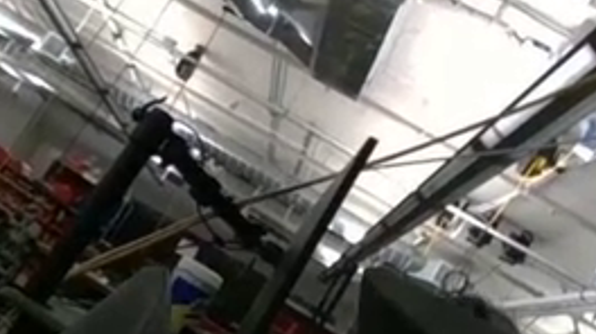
### Check which of point [287, 138] and point [488, 32] is farther from the camera.
point [287, 138]

### point [44, 127] further than 38 ft from cam
Yes or no?
no

### Find the distance between point [244, 53] and the camera.
15.1 ft

